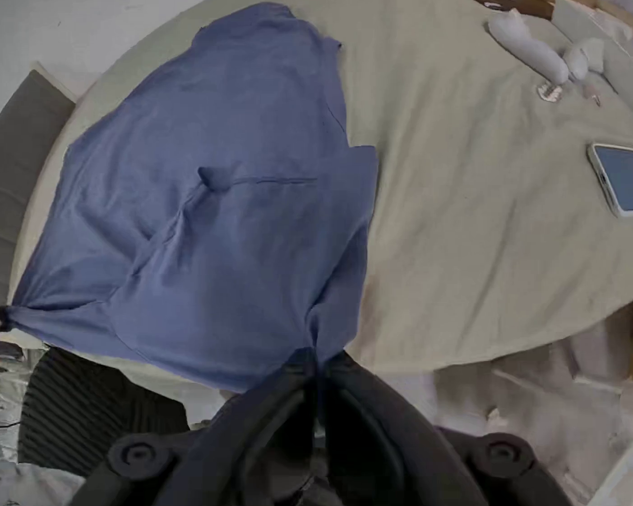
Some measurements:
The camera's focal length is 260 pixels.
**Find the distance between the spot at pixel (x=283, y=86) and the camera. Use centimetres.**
22

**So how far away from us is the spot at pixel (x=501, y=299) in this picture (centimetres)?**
13

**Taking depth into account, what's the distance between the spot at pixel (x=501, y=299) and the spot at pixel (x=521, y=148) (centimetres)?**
13

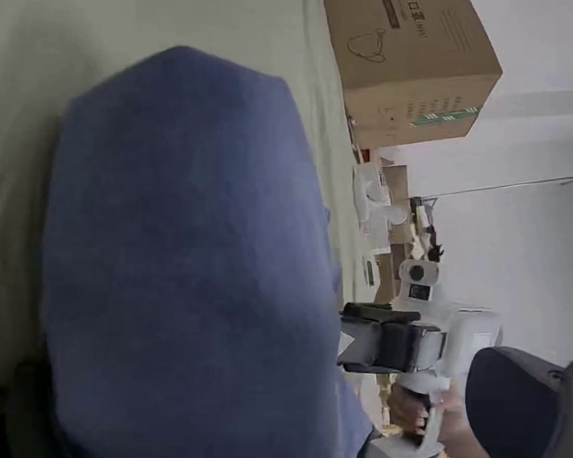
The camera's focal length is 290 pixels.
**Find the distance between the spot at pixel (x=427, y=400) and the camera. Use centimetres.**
24

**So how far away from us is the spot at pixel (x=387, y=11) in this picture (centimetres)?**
73

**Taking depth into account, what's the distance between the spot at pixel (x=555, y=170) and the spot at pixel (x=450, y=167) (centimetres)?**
136

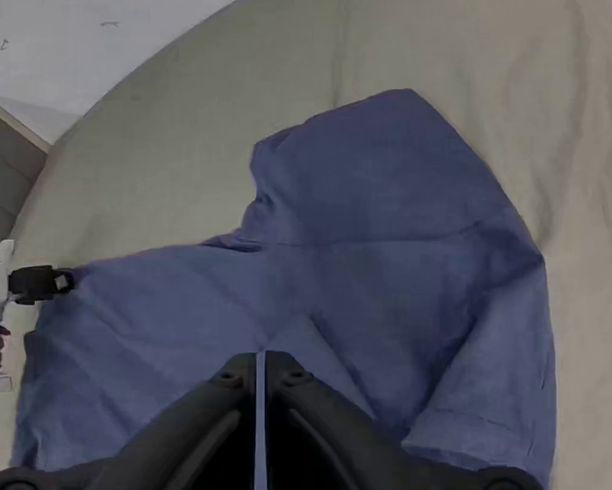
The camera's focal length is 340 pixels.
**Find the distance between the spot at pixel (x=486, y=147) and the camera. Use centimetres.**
23

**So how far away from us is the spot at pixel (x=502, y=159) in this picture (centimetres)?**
22

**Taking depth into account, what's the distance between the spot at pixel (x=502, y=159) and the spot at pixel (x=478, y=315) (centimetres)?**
12

